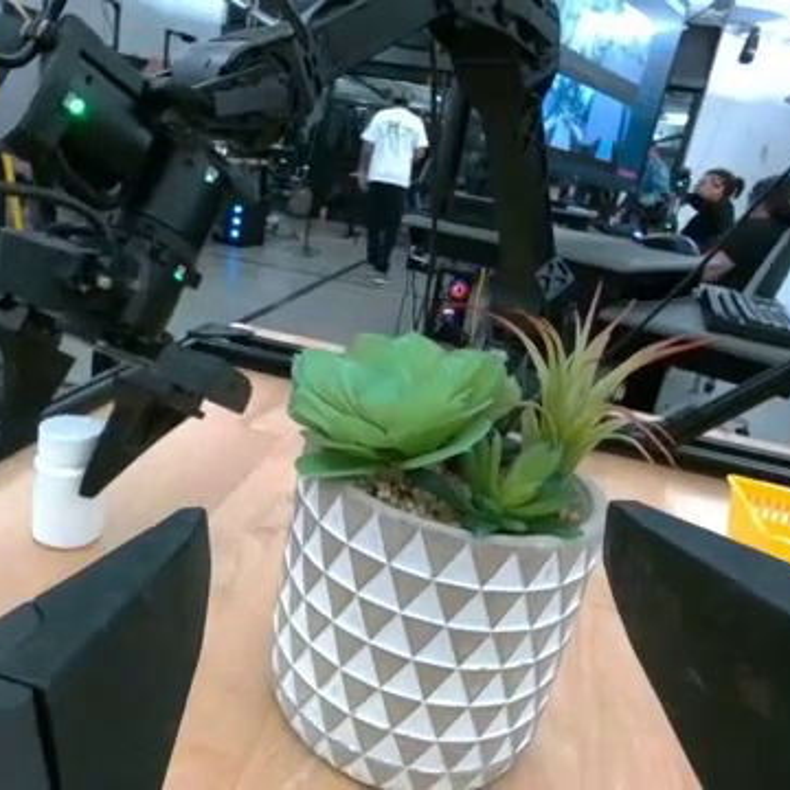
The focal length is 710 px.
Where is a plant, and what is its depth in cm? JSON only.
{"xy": [402, 402], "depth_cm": 27.0}
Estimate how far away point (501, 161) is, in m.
0.602
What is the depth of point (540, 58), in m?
0.530
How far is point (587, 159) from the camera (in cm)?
147.5
